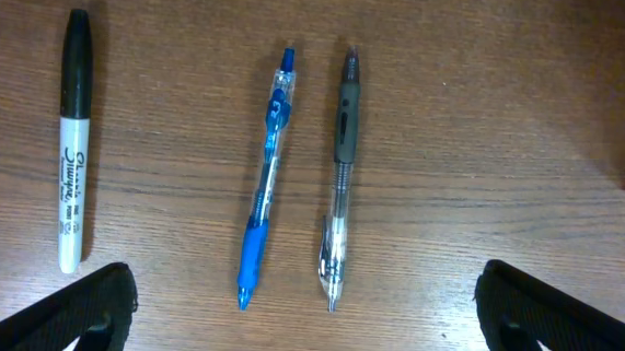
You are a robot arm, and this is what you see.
The side of the gripper that the grey pen at <335, 229> is on is the right.
The alignment correction needed for the blue pen at <284, 78> in the gripper's frame is 0.5 inches left and 1.2 inches up.
The approach-axis offset between the TCP and the blue pen at <284, 78> is 3.9 inches.
The forward distance from the fingertips along the tool axis to the grey pen at <335, 229> is 3.3 inches.
